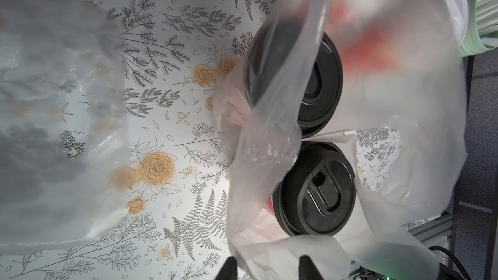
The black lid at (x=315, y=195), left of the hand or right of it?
right
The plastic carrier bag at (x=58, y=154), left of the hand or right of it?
left
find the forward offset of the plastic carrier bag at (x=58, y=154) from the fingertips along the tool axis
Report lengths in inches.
5.6 in
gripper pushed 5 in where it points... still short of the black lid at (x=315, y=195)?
nope
